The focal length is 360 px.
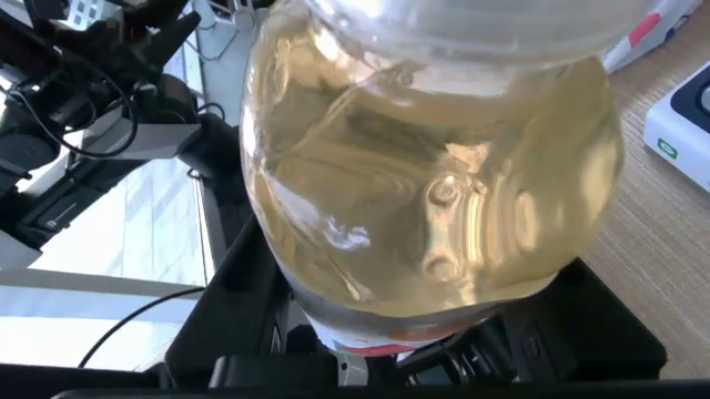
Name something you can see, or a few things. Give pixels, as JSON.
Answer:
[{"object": "bottle", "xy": [433, 165]}]

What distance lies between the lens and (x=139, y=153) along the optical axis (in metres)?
0.479

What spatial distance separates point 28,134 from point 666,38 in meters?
0.662

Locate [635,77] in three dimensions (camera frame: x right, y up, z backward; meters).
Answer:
(0.260, 0.113, -0.332)

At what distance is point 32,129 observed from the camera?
1.354 ft

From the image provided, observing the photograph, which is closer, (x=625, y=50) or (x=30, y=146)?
(x=625, y=50)

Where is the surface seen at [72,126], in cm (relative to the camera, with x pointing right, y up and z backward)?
(-33.3, 8.6, -42.9)

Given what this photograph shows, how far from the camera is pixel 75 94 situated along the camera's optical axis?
41.4 cm

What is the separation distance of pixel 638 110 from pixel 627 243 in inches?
4.73

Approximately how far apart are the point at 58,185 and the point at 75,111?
108 millimetres

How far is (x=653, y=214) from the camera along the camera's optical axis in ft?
0.968

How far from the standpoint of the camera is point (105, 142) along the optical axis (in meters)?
0.450

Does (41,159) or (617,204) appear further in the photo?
(41,159)

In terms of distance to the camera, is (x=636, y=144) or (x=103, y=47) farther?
(x=103, y=47)

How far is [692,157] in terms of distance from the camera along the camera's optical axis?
0.819 feet

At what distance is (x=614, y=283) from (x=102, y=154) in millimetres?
557

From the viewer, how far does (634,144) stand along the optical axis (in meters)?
0.314

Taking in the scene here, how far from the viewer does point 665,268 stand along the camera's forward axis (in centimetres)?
28.2
